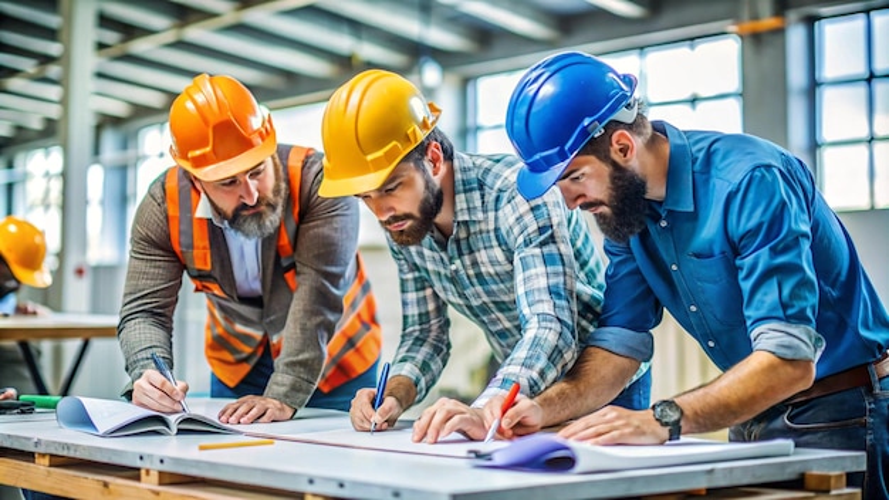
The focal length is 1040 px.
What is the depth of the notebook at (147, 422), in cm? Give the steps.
Opposite edges: (55, 411), (242, 432)
Real span across the view ≈ 40.6 cm
Span in the image = sqrt((242 - 55)^2 + (432 - 411)^2) = 188 px
Distance = focal length * real span / span in the image = 1040 * 40.6 / 188 = 224.6 cm
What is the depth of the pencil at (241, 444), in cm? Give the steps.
Opposite edges: (197, 447), (274, 441)
Real span across the view ≈ 14.9 cm
Span in the image = sqrt((274 - 197)^2 + (447 - 441)^2) = 77 px
Distance = focal length * real span / span in the image = 1040 * 14.9 / 77 = 201.2 cm
